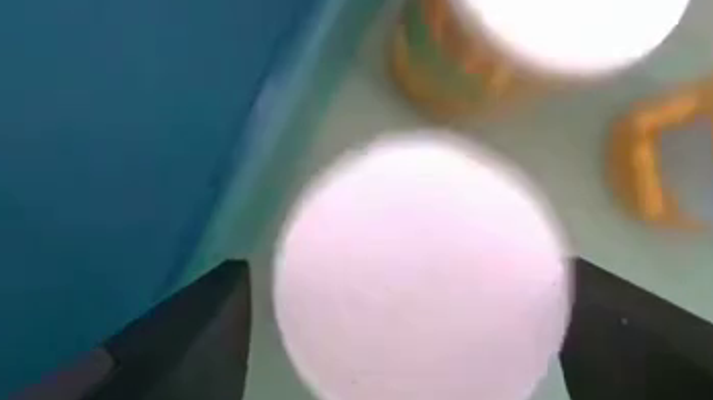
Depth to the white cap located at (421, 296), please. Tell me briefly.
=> Depth: 8.5cm.
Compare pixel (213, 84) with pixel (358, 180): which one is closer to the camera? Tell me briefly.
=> Pixel (358, 180).
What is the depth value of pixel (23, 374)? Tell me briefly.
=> About 15.7cm from the camera.
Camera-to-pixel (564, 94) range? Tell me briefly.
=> Somewhere near 18.3cm.
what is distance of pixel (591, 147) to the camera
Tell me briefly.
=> Roughly 18.3cm.
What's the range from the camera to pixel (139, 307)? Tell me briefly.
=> I'd say 16.3cm.
